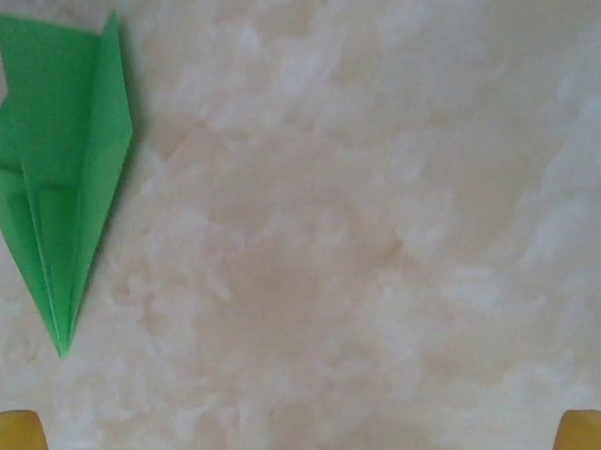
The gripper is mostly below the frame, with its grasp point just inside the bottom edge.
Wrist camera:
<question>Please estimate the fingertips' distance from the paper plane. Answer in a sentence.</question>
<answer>The fingertips are 10.5 inches from the paper plane.</answer>
